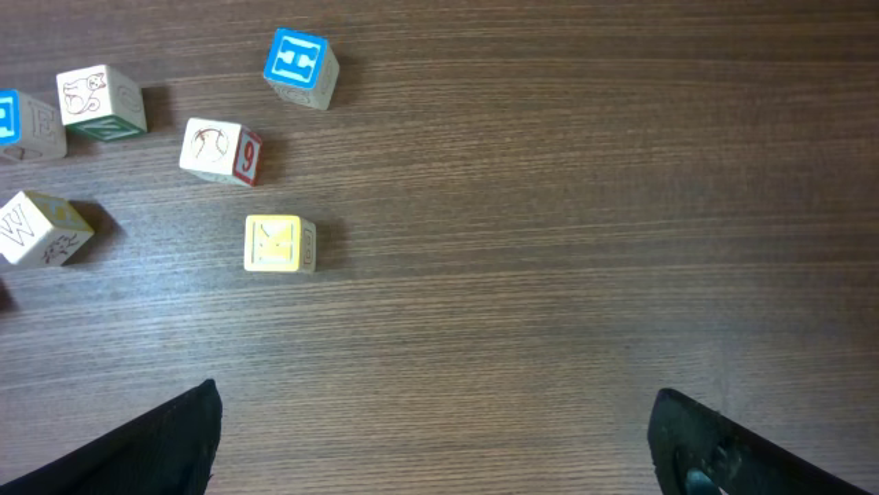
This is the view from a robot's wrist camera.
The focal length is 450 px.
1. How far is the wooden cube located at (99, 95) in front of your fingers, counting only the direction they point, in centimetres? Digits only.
18.7
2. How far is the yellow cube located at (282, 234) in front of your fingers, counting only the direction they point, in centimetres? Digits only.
14.6
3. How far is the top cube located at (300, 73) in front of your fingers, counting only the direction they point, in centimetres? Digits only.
19.2
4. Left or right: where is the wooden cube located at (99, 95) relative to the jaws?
left
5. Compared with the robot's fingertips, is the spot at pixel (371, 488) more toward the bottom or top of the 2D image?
bottom
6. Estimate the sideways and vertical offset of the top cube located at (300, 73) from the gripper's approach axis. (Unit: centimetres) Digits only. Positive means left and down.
[7.7, -5.6]
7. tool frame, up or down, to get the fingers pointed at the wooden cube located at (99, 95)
up
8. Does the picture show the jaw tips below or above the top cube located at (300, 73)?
below
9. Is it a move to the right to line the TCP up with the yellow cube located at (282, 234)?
nope
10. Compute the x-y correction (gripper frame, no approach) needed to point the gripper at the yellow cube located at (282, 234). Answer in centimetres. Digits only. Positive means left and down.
[8.3, 2.2]
